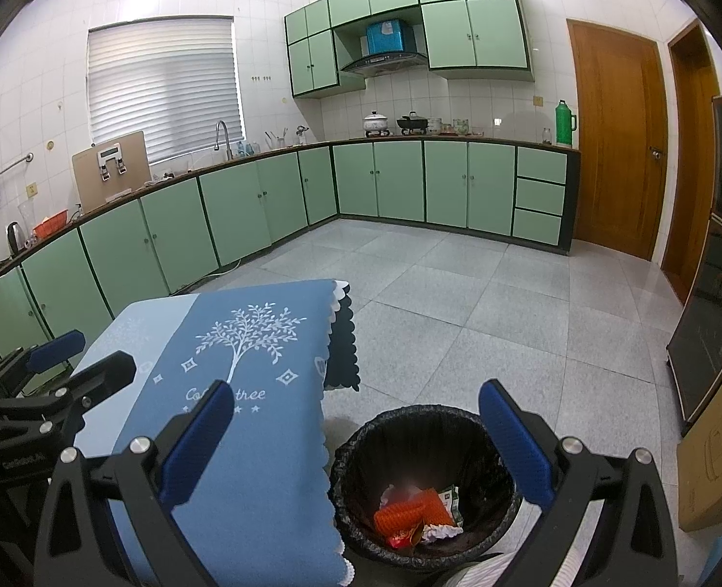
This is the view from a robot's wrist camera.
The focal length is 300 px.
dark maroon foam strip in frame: No
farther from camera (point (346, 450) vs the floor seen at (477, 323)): The floor seen at (477, 323)
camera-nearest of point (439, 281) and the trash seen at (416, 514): The trash seen at (416, 514)
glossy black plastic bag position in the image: (350, 468)
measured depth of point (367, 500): 1.7 ft
